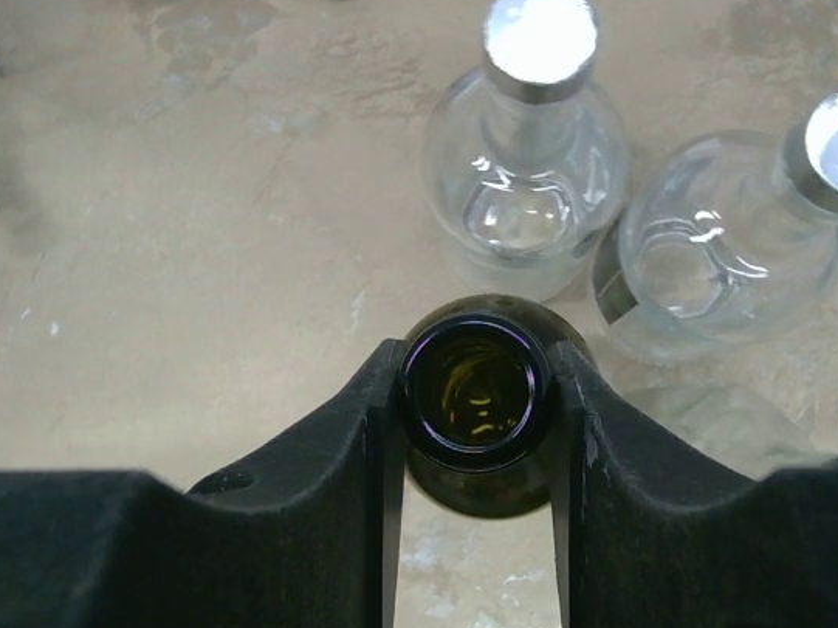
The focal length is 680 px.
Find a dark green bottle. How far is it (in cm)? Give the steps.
Pixel: (480, 394)
Edges: (451, 508), (512, 298)
Apparent span = sqrt((512 - 451)**2 + (508 - 298)**2) = 219 px
True span ~ 4.3 cm
Depth = focal length * true span / apparent span = 680 * 4.3 / 219 = 13.4 cm
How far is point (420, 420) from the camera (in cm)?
12.0
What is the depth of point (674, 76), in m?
0.437
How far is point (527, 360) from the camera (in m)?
0.125
